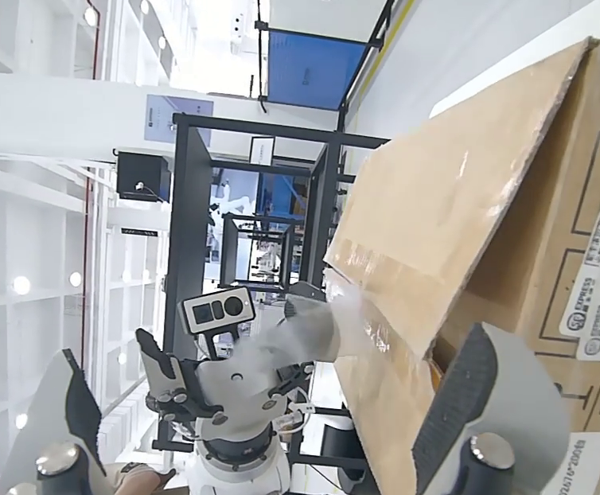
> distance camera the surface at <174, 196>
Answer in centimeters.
~85.7 cm.
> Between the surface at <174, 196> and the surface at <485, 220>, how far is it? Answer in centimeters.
~79.3 cm.
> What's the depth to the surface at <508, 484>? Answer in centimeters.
~6.4 cm.
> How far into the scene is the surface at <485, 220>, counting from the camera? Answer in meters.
~0.149 m.
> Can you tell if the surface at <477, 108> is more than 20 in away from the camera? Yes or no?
No.
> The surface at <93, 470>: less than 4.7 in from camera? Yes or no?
Yes.
